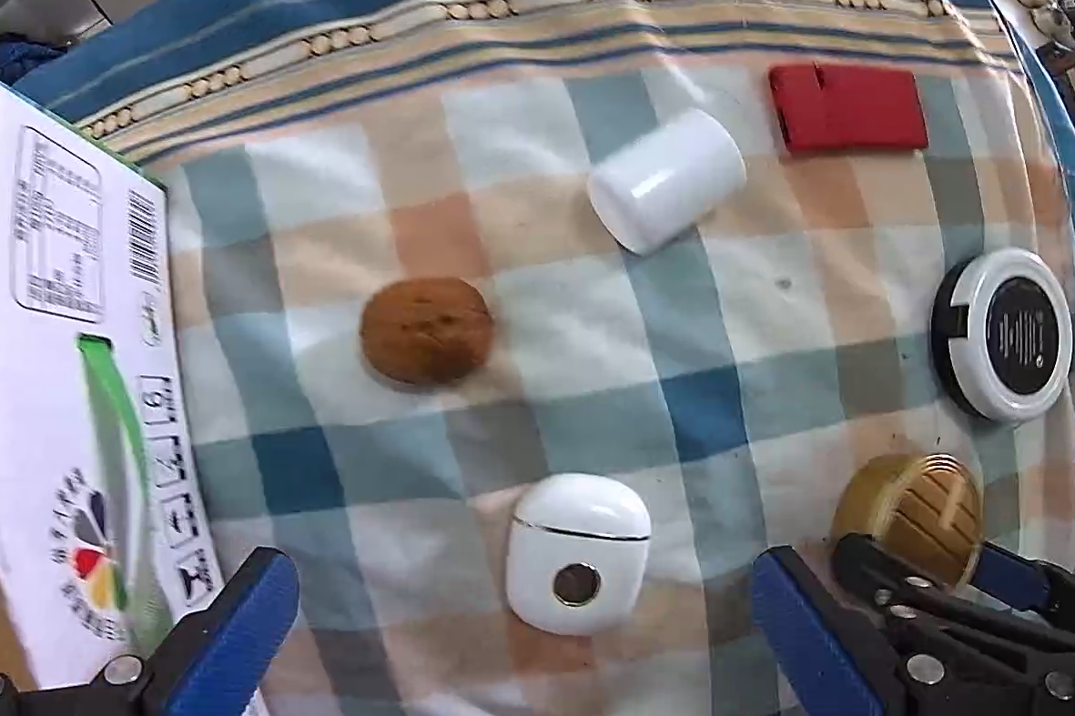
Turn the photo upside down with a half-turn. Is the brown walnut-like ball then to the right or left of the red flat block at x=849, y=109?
right
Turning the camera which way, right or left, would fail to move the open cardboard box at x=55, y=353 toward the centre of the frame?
right
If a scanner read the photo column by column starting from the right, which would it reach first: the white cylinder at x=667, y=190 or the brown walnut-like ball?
the white cylinder
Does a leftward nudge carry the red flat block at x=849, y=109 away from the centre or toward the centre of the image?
toward the centre
